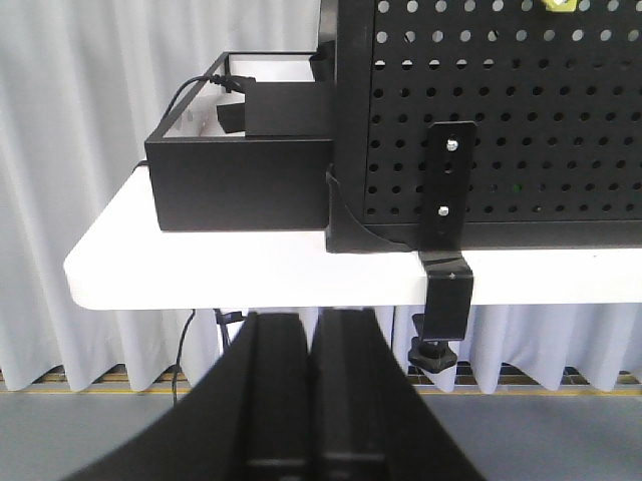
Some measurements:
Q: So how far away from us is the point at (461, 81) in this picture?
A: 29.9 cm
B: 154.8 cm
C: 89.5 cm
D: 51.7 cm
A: A
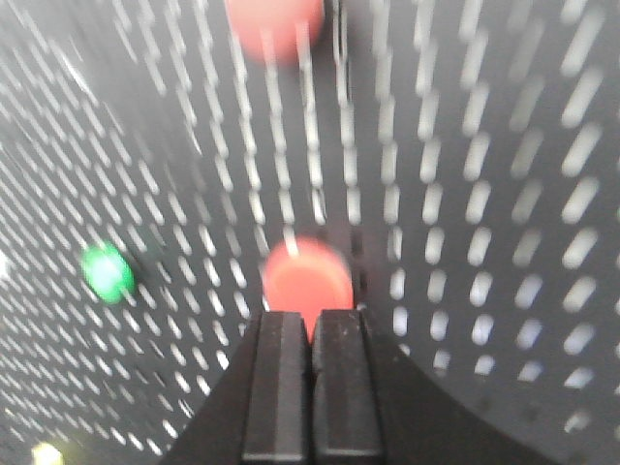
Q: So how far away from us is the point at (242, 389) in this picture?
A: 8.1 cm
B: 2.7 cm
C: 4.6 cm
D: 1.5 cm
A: A
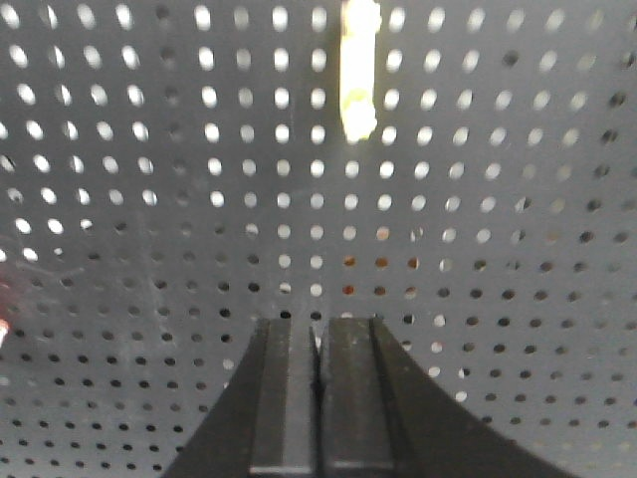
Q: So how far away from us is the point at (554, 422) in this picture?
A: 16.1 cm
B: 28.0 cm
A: B
